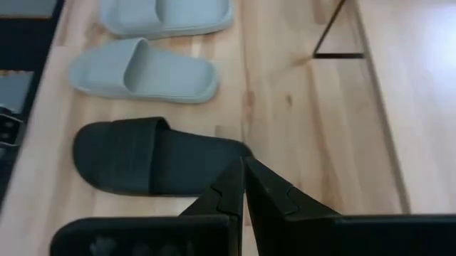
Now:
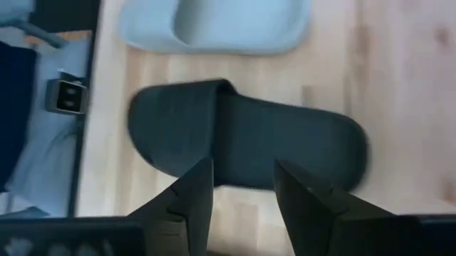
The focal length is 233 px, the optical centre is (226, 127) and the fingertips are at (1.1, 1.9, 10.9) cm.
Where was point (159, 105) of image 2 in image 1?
[108, 136]
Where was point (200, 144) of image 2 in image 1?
[143, 164]
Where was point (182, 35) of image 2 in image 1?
[128, 85]
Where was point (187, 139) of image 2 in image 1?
[133, 159]
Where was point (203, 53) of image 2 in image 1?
[141, 100]
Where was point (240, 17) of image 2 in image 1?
[172, 76]
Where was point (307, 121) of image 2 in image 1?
[218, 146]
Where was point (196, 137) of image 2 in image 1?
[140, 157]
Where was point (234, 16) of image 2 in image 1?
[168, 75]
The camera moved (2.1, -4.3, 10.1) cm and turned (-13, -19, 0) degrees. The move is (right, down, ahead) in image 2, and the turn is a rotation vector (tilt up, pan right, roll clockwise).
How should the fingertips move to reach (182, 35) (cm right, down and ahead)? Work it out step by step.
Match in image 1: (128, 85)
Lens distortion: small
With the camera's turn undone = (128, 85) rotated by (13, 19, 0) degrees = (207, 33)
Parallax in x = 207 - 182 = 25 px
Pixels from centre = 207 - 226 = -19 px
Depth = (focal length * move right - pixels from centre * move ahead) / parallax = (233 * 2.1 - (-19) * 10.1) / 25 = (489.3 - (-191.9)) / 25 = 681.2 / 25 = 27.2 cm
Right of the camera = (x - centre x) * depth / focal length = (182 - 226) * 27.2 / 233 = -5.1 cm
Down from the camera = (y - centre y) * depth / focal length = (35 - 127) * 27.2 / 233 = -10.7 cm
Offset = (right, down, depth) - fingertips = (-5.1, -10.7, 27.2) - (1.1, 1.9, 10.9) = (-6.2, -12.6, 16.3) cm
Between the fingers? no
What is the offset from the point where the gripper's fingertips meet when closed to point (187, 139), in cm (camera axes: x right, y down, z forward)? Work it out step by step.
Match in image 1: (133, 159)
Lens distortion: small
With the camera's turn undone = (133, 159) rotated by (13, 19, 0) degrees = (215, 105)
Parallax in y = 105 - 139 = -34 px
Pixels from centre = 105 - 127 = -22 px
Depth = (focal length * move down - pixels from centre * move ahead) / parallax = (233 * (-4.3) - (-22) * 10.1) / (-34) = (-1001.9 - (-222.2)) / (-34) = -779.7 / (-34) = 22.9 cm
Right of the camera = (x - centre x) * depth / focal length = (187 - 226) * 22.9 / 233 = -3.8 cm
Down from the camera = (y - centre y) * depth / focal length = (139 - 127) * 22.9 / 233 = 1.2 cm
Offset = (right, down, depth) - fingertips = (-3.8, 1.2, 22.9) - (1.1, 1.9, 10.9) = (-4.9, -0.7, 12.0) cm
Between the fingers? no
